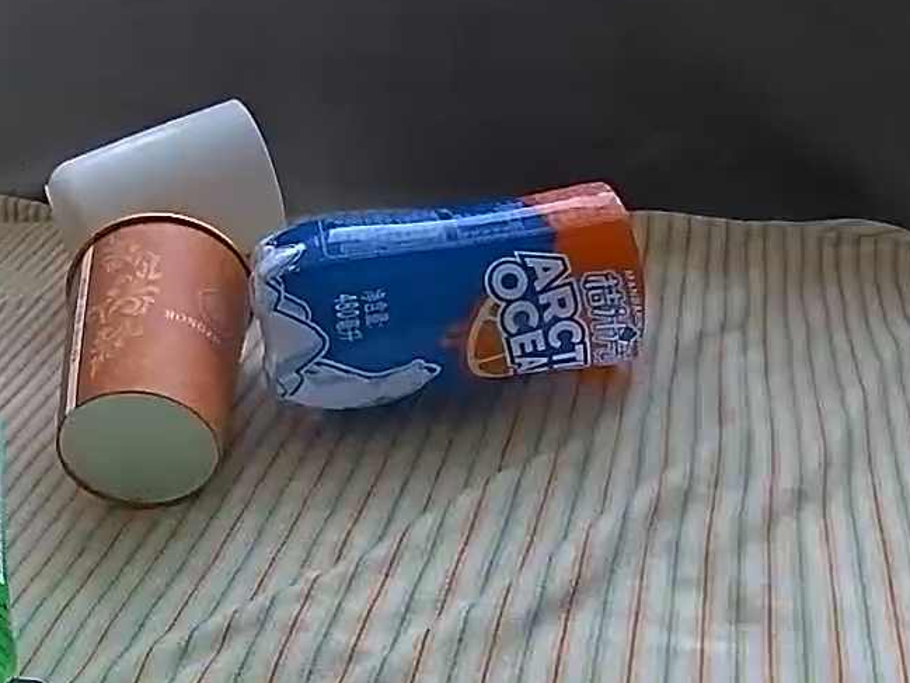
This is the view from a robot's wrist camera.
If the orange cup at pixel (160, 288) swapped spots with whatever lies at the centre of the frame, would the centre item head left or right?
Left

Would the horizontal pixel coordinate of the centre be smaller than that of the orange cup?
No

